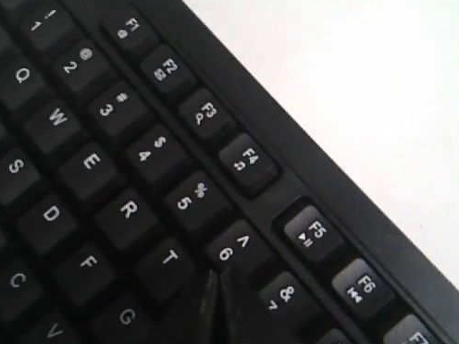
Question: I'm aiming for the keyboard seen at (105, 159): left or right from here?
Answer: left

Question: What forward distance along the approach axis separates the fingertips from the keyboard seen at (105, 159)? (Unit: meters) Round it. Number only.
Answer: 0.03

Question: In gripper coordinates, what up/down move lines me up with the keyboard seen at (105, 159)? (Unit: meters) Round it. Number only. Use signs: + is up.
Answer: 0.04

